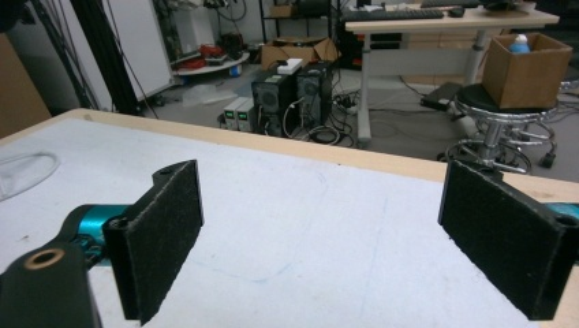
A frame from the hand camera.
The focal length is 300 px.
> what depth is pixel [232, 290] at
around 0.250 meters
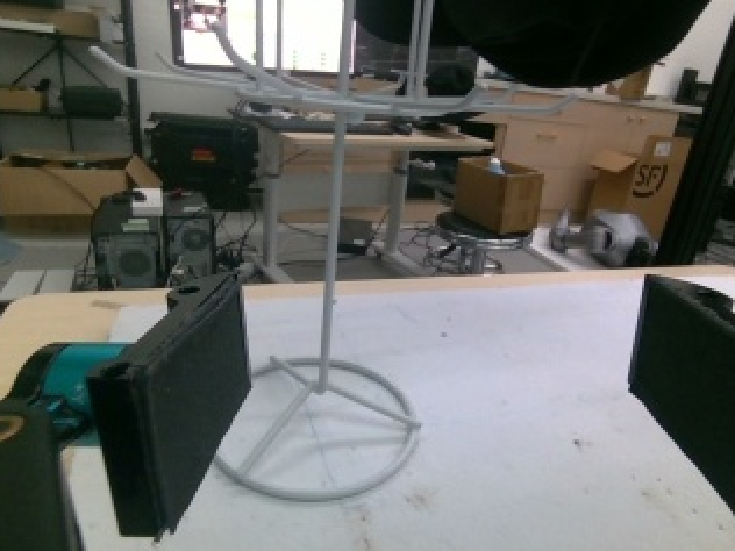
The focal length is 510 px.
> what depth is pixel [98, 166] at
around 2.404 meters
